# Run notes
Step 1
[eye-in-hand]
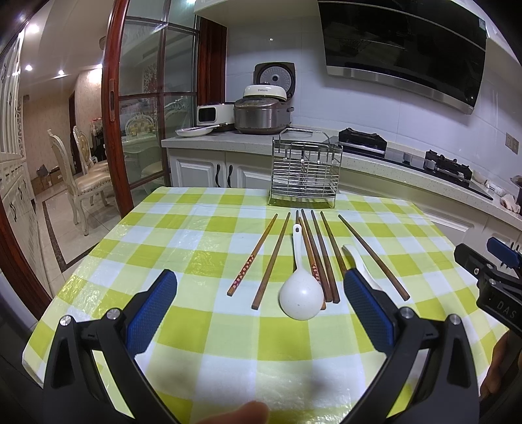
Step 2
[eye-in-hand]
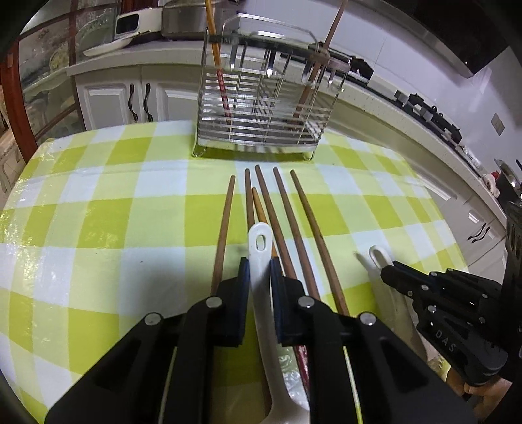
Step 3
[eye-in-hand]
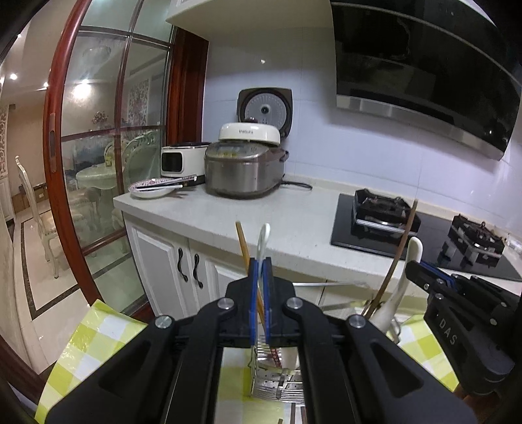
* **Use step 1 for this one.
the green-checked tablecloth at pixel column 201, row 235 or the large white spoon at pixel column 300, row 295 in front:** the large white spoon
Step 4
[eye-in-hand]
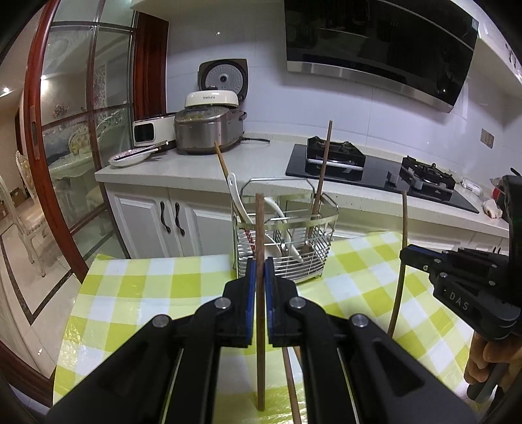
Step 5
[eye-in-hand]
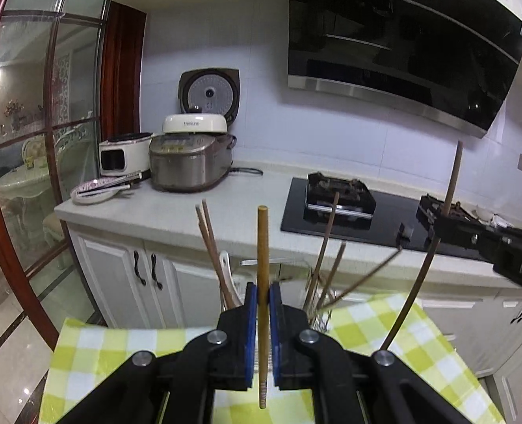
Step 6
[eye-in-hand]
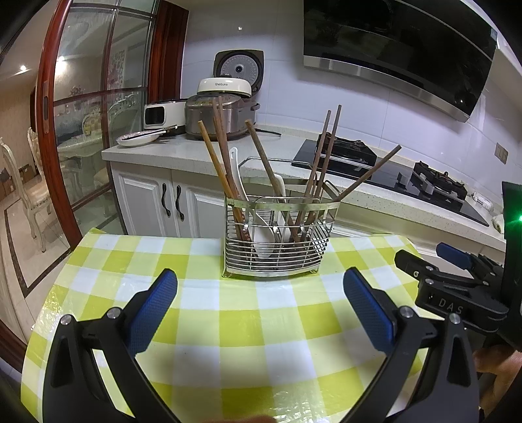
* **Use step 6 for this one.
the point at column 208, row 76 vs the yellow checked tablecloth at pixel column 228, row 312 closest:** the yellow checked tablecloth at pixel column 228, row 312
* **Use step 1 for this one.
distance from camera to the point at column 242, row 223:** 0.401 m
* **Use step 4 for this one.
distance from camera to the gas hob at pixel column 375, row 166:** 0.697 m
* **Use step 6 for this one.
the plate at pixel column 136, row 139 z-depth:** 0.635 m
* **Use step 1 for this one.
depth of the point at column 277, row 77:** 1.002 m
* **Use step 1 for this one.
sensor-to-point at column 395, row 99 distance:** 0.802 m
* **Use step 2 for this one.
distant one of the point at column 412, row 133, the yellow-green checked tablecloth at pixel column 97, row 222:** the point at column 412, row 133
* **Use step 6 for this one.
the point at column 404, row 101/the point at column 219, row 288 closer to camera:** the point at column 219, row 288
